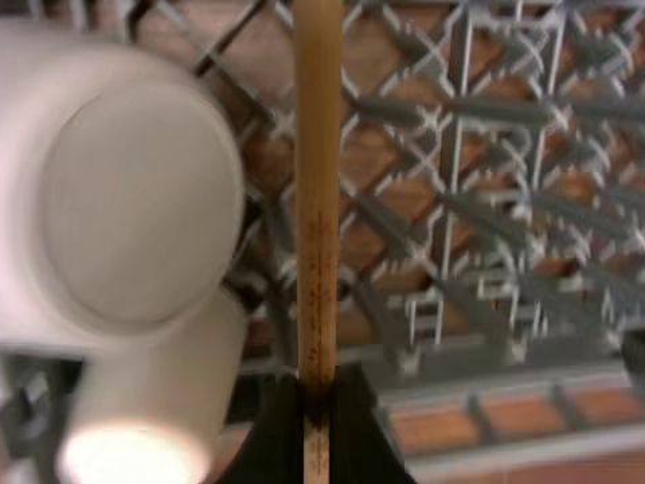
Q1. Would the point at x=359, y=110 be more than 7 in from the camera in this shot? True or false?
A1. True

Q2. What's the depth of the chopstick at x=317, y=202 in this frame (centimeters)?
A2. 8.3

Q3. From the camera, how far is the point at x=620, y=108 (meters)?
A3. 0.192

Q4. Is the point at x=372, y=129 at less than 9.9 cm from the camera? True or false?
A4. False

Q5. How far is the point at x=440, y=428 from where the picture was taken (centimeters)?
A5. 23.5

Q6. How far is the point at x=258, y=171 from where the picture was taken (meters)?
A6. 0.235

